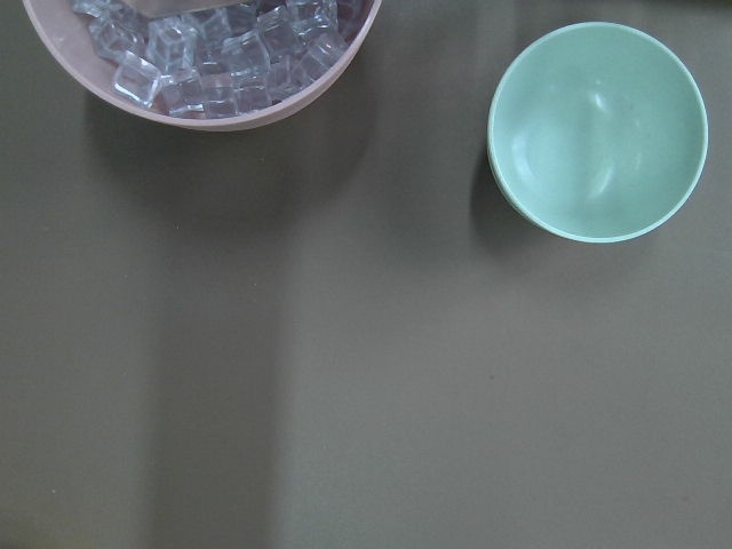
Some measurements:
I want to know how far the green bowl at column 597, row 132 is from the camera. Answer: 14.5 inches
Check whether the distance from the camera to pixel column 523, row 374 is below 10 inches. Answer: nope
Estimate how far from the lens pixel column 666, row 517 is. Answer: 14.8 inches
